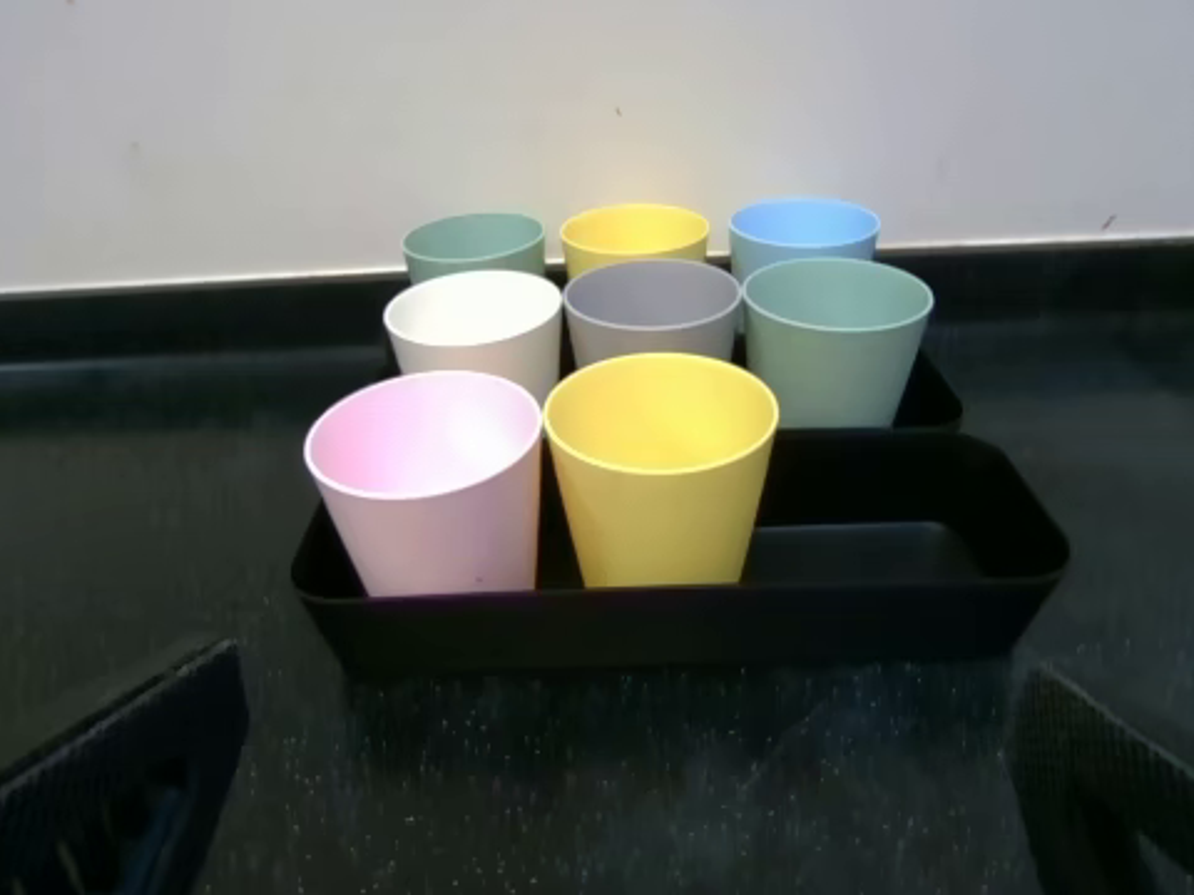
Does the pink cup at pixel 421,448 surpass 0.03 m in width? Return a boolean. True
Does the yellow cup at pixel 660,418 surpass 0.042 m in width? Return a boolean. True
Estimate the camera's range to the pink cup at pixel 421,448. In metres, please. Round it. 0.29 m
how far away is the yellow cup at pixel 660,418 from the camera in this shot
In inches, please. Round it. 12 in
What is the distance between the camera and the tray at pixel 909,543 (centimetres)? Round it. 33 cm
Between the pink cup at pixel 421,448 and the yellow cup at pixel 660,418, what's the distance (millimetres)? 88 mm
